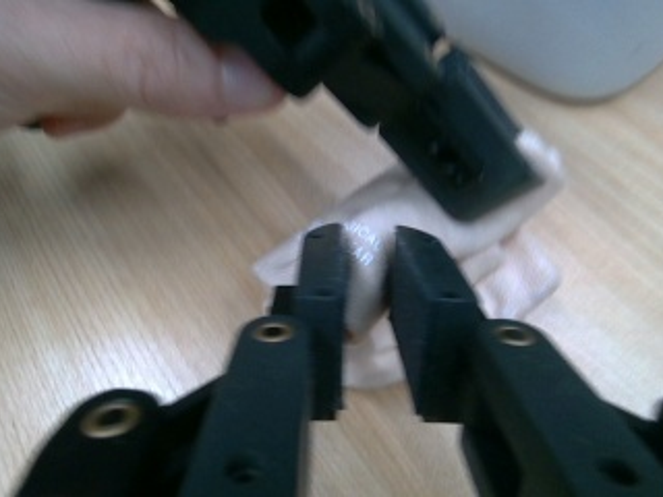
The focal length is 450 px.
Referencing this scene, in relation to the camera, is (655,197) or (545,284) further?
(655,197)

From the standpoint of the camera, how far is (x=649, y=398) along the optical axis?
12.5 centimetres

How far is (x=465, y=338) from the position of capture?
6.9 cm

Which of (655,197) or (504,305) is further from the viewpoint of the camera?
(655,197)

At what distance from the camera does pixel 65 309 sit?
5.79 inches

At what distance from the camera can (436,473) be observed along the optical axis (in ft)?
0.389

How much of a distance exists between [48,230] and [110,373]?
0.063m

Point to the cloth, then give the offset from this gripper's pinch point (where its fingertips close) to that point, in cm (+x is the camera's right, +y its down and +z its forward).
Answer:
(516, 276), offset (4.1, 0.1, 0.9)

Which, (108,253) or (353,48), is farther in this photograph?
(108,253)

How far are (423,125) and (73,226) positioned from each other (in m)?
0.131

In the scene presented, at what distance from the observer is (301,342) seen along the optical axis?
0.209 feet

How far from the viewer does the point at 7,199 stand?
171 millimetres

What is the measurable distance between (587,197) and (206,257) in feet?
0.444

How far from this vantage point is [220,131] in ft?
0.603

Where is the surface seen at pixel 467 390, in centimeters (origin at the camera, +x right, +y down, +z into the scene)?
(2.1, 2.2, 7.1)

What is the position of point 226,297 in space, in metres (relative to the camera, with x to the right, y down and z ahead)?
(-0.034, 0.016, 0.147)

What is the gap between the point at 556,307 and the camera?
13.9 cm

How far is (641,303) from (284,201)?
0.396 ft
